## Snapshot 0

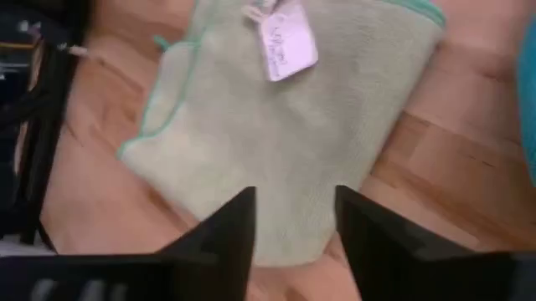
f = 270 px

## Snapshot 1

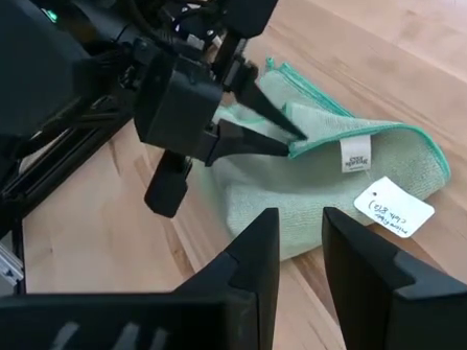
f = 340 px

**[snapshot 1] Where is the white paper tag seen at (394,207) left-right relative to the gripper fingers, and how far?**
9 centimeters to the right

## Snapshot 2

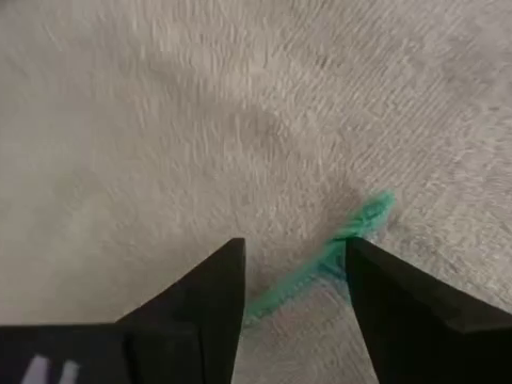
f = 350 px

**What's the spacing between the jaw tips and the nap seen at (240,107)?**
6 centimeters

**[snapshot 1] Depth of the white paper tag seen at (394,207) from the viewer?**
27 centimeters

